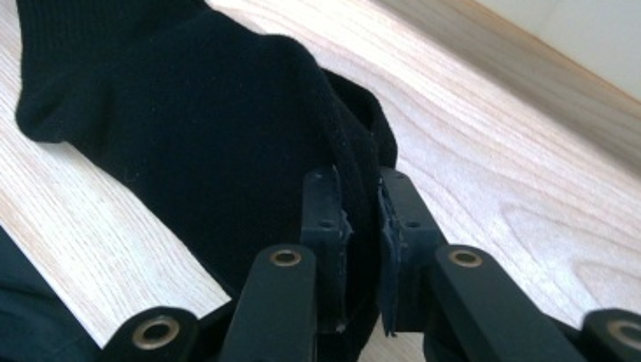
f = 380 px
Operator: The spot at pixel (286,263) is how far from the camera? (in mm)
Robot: 70
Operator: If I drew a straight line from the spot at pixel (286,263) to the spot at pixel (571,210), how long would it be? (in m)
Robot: 0.112
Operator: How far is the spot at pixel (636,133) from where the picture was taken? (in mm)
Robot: 133
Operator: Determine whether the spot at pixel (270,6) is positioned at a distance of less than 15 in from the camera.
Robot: yes
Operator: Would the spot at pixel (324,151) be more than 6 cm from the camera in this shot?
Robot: yes
